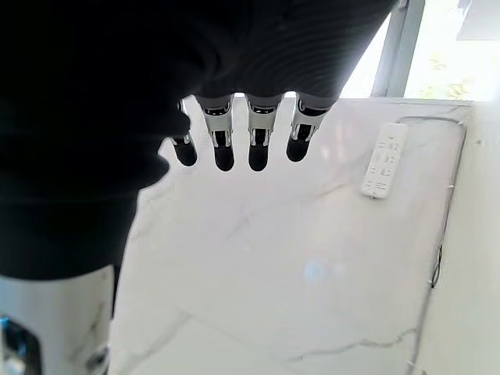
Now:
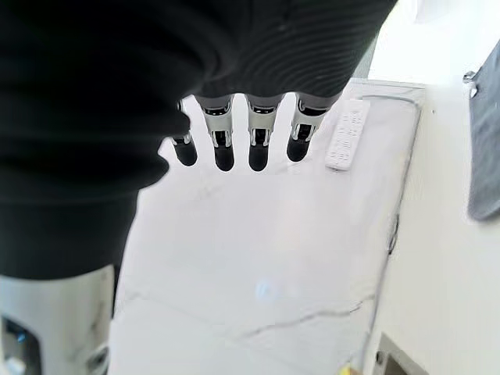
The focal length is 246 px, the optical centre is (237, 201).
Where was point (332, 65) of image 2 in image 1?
on the gripper
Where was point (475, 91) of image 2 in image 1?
out of view
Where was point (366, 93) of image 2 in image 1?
[403, 114]
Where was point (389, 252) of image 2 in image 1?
[432, 285]
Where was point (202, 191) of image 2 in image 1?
[239, 219]
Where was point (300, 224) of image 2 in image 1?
[337, 254]
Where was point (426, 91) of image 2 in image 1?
[473, 108]
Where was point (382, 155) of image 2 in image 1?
[423, 181]
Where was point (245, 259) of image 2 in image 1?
[284, 287]
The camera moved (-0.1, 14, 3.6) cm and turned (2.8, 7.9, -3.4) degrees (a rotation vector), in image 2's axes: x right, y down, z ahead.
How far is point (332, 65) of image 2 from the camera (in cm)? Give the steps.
Same point in image 1: it moves with the camera, so can't triangulate
Estimated depth: about 7.2 cm
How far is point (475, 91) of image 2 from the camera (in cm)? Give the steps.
Same point in image 1: out of view, so can't triangulate
Estimated depth: about 44.0 cm
